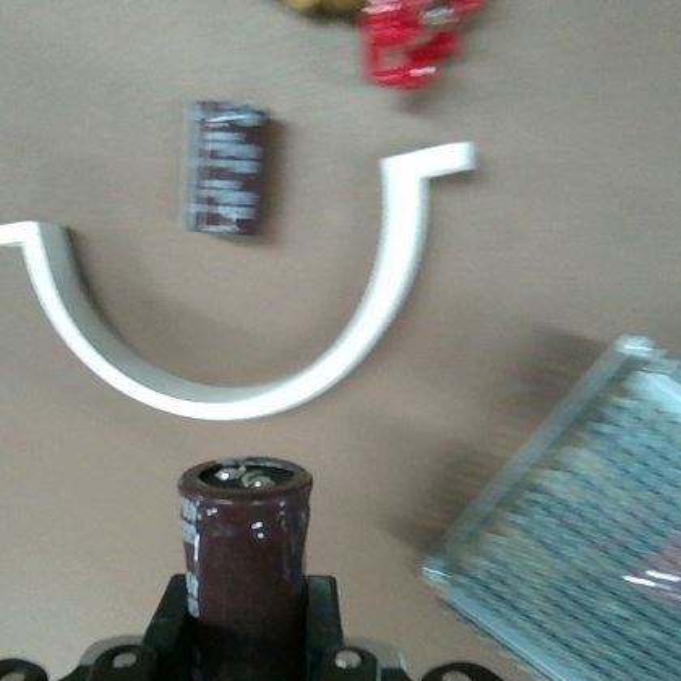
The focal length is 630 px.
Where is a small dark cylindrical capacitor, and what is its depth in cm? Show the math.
Location: (244, 506)
Endpoints: (188, 608), (304, 608)
Apparent span = 304 − 188 = 116 px
Physical span ≈ 2.6 cm
Depth = focal length × physical span / apparent span = 630 × 2.6 / 116 = 14.1 cm
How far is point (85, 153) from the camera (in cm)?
26.9
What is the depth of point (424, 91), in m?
0.227
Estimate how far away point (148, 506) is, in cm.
30.9
